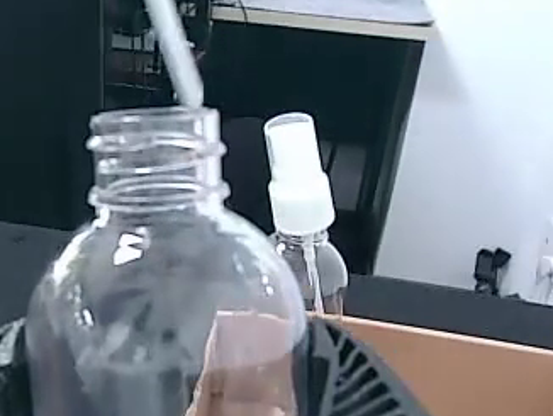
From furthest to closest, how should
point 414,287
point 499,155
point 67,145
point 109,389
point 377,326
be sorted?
point 499,155 > point 67,145 > point 414,287 > point 377,326 > point 109,389

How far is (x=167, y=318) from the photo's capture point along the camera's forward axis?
0.117m

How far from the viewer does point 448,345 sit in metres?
0.353

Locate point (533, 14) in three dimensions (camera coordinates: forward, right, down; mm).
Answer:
(1593, 495, -377)

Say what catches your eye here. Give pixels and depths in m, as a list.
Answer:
- uncapped bottle [151, 235]: 0.122 m
- capped bottle [299, 218]: 0.300 m
- box [516, 396]: 0.357 m

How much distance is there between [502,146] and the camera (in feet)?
5.596

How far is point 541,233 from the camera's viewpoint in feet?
5.142

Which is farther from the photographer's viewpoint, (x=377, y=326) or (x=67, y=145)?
(x=67, y=145)

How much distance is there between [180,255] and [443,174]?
1727 millimetres

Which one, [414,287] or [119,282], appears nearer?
[119,282]

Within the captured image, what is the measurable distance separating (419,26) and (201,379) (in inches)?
59.50

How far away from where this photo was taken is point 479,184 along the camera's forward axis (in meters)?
1.763

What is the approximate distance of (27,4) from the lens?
25.32 inches

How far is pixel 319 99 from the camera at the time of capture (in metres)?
1.801

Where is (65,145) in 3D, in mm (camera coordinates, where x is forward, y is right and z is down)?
(723, -203, -61)

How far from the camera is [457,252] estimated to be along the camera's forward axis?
1.839 metres

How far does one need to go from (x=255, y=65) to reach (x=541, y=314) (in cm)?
134.5

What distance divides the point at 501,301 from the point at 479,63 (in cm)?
128.0
